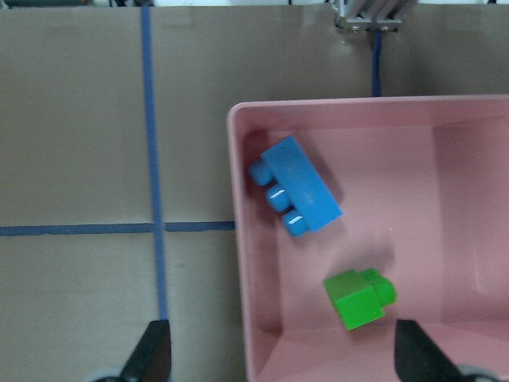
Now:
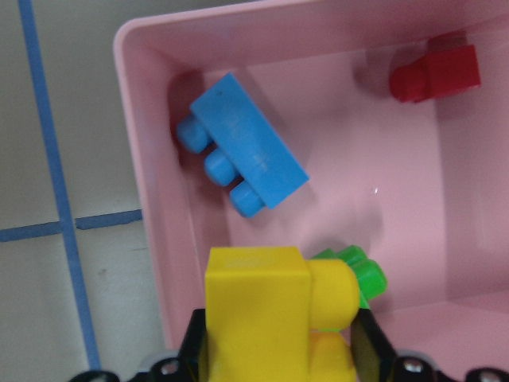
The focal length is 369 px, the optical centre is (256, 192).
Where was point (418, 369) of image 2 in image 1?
on the gripper
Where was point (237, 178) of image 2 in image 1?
[289, 207]
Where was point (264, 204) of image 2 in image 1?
[308, 228]
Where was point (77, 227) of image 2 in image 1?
[165, 229]
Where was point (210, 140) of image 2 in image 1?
[272, 178]
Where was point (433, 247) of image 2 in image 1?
[433, 278]
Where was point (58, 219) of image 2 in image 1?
[152, 221]
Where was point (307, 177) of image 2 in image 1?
[341, 213]
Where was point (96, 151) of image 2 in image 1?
[188, 176]
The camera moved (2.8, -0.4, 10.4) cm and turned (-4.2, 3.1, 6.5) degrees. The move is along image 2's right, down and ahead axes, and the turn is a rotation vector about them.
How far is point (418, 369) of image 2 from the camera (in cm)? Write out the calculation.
In image 1: it moves with the camera, so can't triangulate
Depth by eye ≈ 10.7 cm
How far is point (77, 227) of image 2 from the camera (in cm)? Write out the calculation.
In image 1: (165, 229)
Lens distortion: small
Corrected for the turn = (165, 229) rotated by (4.2, -3.1, -6.5) degrees = (147, 213)
Shift in x = 147 - 77 = 70 px
Pixels from centre = 147 - 256 = -109 px
Depth = (focal length × move right - pixels from centre × move ahead) / shift = (369 × 2.8 - (-109) × 10.4) / 70 = (1033.2 - (-1133.6)) / 70 = 2166.8 / 70 = 31.0 cm
